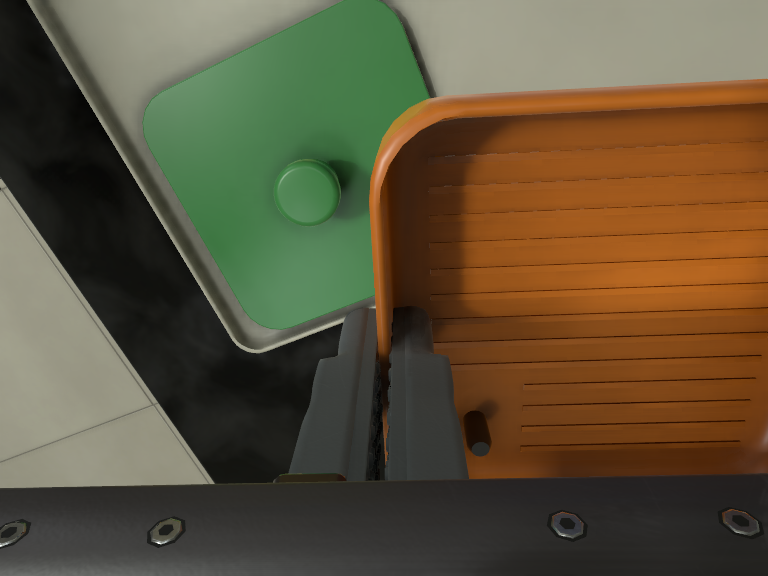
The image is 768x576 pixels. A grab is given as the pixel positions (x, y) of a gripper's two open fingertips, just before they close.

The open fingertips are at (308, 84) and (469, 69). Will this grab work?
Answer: No

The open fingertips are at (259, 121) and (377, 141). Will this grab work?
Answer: No

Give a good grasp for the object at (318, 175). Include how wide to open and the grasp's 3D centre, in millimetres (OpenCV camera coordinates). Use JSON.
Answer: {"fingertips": [[267, 151], [357, 217]], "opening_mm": 52, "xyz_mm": [-34, -49, 258]}

